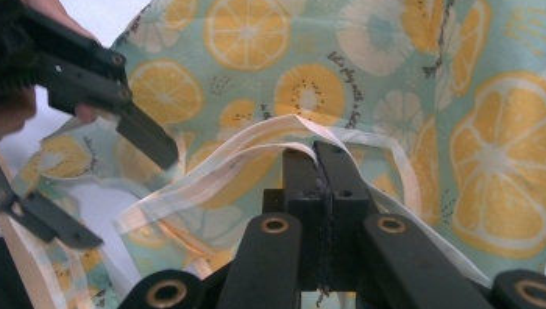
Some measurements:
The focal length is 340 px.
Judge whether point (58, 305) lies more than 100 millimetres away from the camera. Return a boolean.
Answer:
true
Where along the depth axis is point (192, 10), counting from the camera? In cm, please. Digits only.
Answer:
20.1
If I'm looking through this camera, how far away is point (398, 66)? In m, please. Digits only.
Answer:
0.187
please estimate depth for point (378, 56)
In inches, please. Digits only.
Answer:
7.4
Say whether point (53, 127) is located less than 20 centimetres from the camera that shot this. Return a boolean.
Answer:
false
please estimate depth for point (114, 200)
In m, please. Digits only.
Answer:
0.243
